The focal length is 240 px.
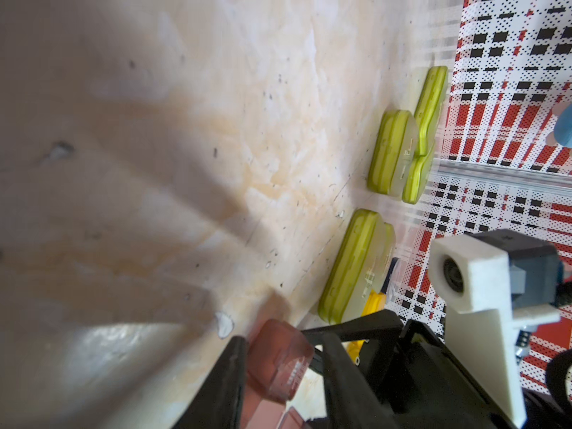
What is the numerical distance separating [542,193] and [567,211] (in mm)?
70

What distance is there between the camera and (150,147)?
64mm

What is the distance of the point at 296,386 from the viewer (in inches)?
4.94

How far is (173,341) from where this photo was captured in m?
0.086

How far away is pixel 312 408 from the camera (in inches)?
10.34

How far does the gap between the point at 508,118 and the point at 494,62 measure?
6.48 inches

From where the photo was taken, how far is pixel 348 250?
0.200 m

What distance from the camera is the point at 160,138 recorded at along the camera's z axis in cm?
6.5

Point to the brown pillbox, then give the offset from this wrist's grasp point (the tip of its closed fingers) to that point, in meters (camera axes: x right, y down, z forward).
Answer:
(277, 367), offset (-0.003, 0.017, 0.017)

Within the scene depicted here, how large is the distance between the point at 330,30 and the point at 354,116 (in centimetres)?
5.7

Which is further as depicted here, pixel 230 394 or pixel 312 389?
pixel 312 389

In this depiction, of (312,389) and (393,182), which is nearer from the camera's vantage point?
(393,182)

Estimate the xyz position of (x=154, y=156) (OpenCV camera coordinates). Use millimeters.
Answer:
(-36, -15, 65)

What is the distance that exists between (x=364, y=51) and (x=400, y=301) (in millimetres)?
766

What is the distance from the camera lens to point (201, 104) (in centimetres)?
7.3

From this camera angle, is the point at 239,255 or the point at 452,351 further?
the point at 452,351

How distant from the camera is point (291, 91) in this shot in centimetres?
10.5

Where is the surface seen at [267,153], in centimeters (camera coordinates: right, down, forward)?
(-0.8, -2.4, 10.2)
